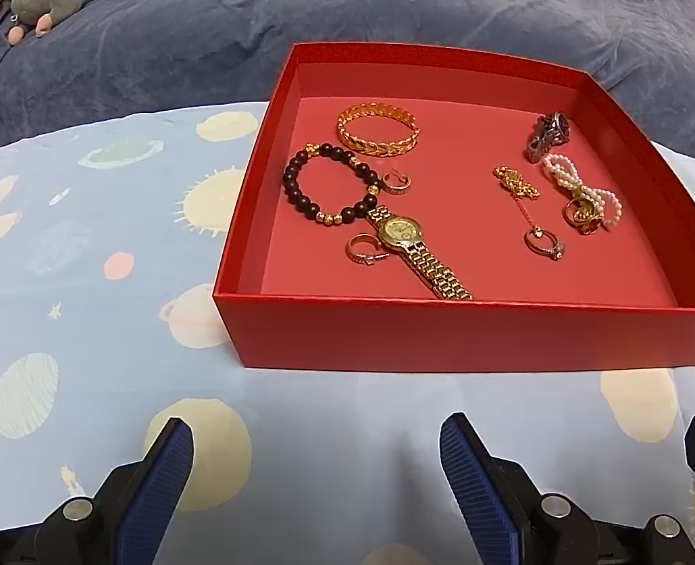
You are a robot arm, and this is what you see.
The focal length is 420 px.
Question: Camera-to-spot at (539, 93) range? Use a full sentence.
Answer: Looking through the camera, the spot at (539, 93) is about 29.5 cm away.

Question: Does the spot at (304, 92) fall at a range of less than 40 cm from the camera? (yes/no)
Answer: yes

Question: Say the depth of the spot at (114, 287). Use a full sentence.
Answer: The spot at (114, 287) sits 19.5 cm from the camera.

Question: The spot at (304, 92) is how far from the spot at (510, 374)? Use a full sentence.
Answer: Measured in 3D, the distance from the spot at (510, 374) to the spot at (304, 92) is 25.8 cm.

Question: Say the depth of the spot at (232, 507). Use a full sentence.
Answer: Seen from the camera, the spot at (232, 507) lies at a depth of 13.2 cm.

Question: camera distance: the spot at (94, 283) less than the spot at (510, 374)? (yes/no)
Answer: no

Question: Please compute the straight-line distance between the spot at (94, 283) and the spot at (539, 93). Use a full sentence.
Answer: The 3D distance between the spot at (94, 283) and the spot at (539, 93) comes to 34.8 cm.

